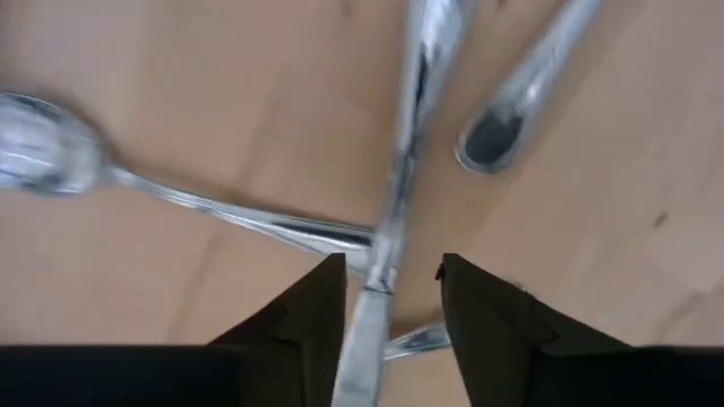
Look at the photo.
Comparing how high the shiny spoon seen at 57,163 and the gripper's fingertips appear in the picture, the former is higher.
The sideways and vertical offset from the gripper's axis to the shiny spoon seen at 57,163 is 12.6 cm to the left and 2.4 cm up.
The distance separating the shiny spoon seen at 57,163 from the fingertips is 13.3 cm.
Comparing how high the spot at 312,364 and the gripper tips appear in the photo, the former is lower.
